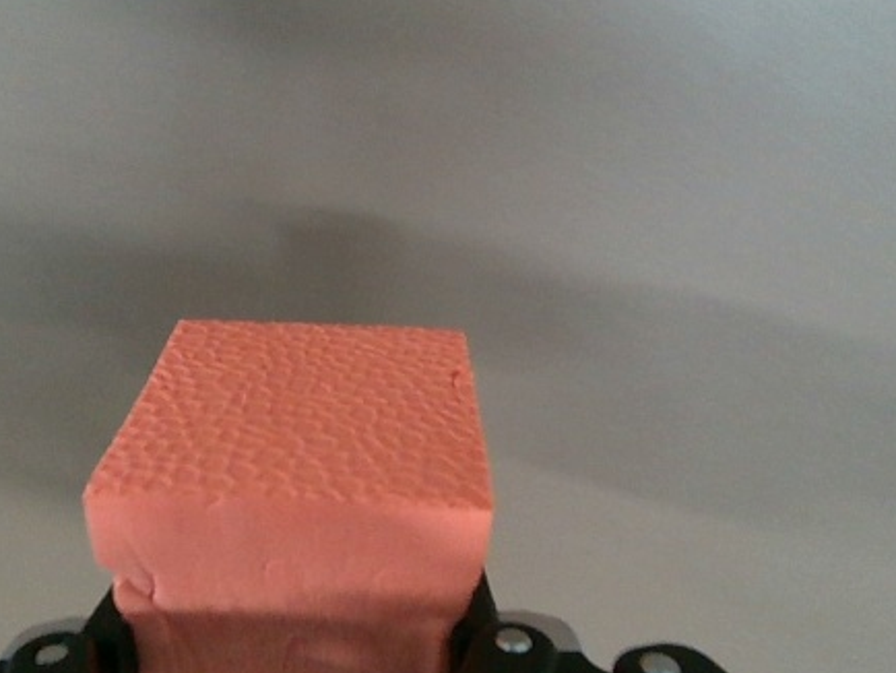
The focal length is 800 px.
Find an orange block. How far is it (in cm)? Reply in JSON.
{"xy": [288, 500], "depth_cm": 10.9}
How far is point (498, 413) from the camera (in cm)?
24.4
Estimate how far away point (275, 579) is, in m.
0.113
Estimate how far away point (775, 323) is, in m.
0.215
